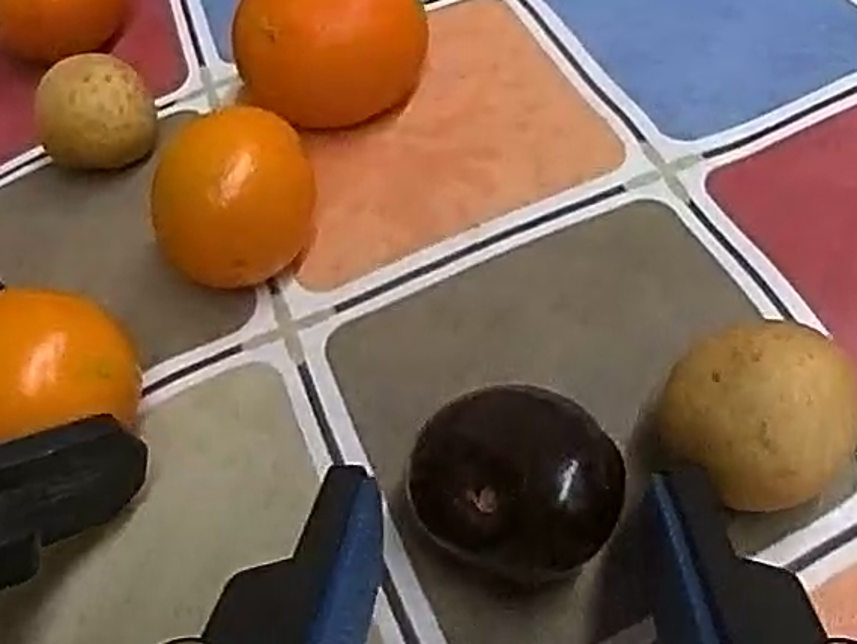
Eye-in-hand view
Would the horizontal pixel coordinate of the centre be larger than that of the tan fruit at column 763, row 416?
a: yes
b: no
b
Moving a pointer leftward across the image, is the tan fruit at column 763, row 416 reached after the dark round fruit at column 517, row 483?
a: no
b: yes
a
